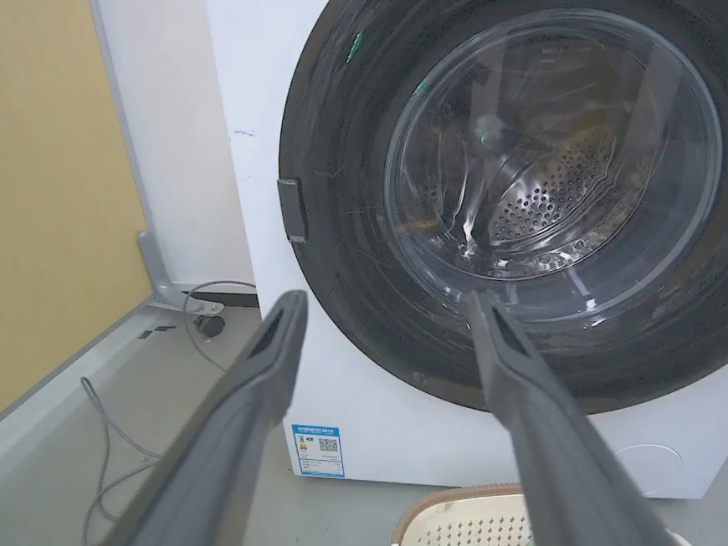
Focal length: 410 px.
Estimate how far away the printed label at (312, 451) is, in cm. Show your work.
Physical size ≈ 6.8 cm
Edges: (297, 453), (341, 448)
Apparent size = √((341 - 297)² + (453 - 448)²) = 44 px
Depth = focal length × physical size / apparent size = 410 × 6.8 / 44 = 63.4 cm
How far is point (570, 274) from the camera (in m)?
0.471
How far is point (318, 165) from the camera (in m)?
0.380
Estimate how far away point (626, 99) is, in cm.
37.7
